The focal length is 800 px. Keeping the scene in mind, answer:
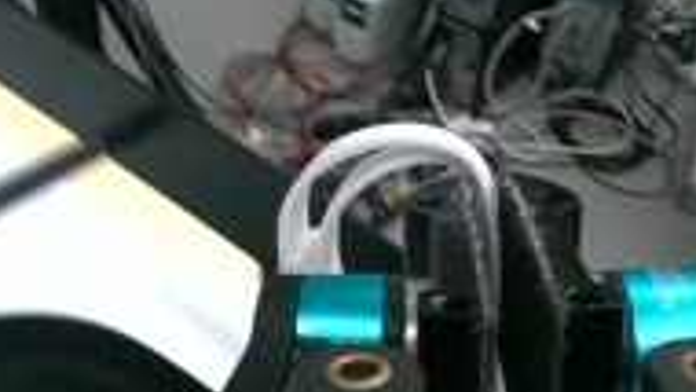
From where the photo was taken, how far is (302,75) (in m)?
1.576

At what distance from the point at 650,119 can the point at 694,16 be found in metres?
0.432

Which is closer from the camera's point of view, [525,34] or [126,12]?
[126,12]

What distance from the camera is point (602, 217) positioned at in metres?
1.364

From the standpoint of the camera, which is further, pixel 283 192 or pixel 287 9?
pixel 287 9

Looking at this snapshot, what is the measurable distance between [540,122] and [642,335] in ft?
4.915

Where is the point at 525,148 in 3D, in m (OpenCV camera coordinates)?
(0.330, -0.087, 1.455)

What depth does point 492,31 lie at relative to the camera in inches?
57.28

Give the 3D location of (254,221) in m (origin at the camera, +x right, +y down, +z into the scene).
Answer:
(-0.017, 0.005, 0.145)

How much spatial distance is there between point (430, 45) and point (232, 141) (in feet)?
4.680

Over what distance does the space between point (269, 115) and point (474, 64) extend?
39.2cm

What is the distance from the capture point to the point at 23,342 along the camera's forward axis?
0.313m

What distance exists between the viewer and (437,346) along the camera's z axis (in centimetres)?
7.5

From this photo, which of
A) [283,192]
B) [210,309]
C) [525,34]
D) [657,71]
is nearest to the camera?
[283,192]

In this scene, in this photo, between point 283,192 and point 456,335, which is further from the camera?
point 283,192

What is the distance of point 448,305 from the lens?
0.077 m

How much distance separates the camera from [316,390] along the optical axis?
65 millimetres

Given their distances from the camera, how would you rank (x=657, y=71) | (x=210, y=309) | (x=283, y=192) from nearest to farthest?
(x=283, y=192) → (x=210, y=309) → (x=657, y=71)

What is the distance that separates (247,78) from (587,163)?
2.193 ft

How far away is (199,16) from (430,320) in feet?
5.694

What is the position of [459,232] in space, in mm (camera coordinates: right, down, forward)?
(13, 4, 88)

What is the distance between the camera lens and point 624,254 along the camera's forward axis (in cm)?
130.1

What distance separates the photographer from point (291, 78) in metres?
1.560
